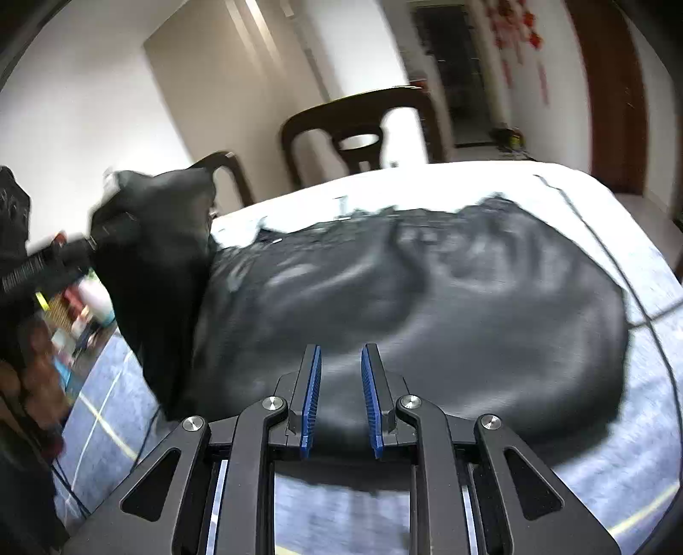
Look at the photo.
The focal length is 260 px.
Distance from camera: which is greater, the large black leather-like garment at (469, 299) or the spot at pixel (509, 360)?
large black leather-like garment at (469, 299)
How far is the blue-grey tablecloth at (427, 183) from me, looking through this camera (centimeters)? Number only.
38.5
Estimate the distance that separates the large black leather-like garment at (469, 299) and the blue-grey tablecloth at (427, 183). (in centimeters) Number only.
26.9
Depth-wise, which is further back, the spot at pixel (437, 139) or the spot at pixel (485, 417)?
spot at pixel (437, 139)
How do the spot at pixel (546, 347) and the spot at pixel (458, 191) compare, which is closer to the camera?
spot at pixel (546, 347)
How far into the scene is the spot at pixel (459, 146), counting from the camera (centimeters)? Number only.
275.5
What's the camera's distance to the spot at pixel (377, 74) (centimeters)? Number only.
129.6
